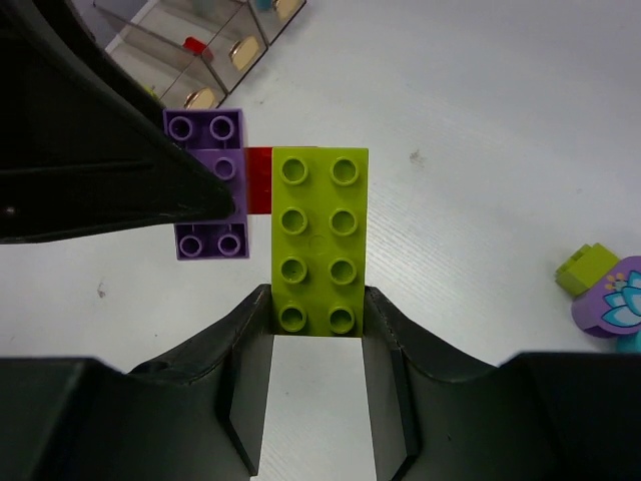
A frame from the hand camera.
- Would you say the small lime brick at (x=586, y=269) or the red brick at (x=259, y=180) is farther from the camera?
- The small lime brick is the farther one.
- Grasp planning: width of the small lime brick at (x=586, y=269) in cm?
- Just about 2.4 cm.
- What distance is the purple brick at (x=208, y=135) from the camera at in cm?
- About 15.9 cm from the camera.
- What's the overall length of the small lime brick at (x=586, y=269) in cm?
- I'd guess 4.1 cm.
